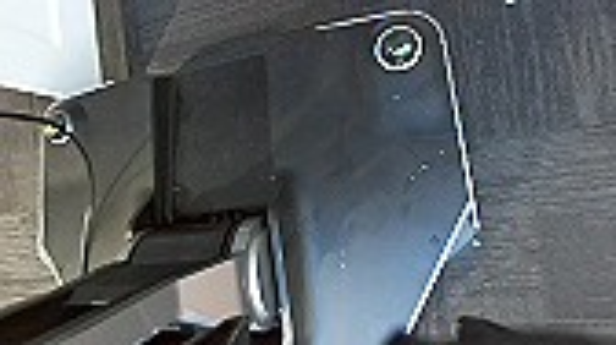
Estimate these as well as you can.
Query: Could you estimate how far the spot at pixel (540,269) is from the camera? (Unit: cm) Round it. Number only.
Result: 60
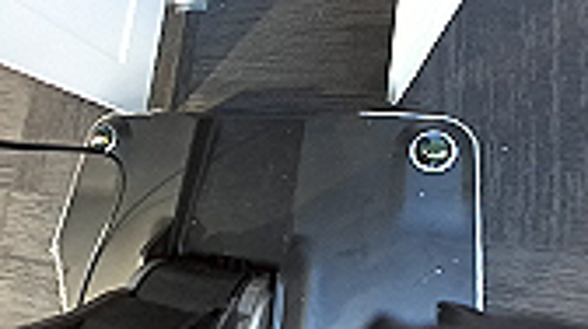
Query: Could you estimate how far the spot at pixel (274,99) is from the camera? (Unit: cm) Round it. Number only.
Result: 77
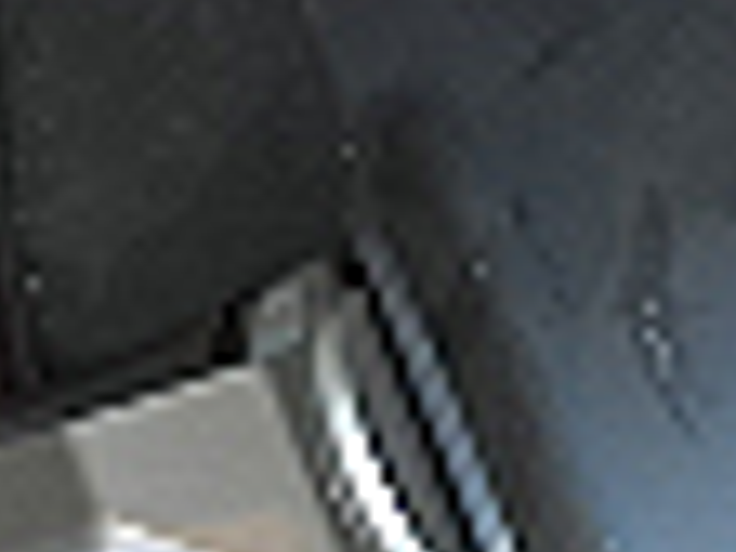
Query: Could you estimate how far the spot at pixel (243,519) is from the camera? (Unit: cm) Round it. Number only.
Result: 31
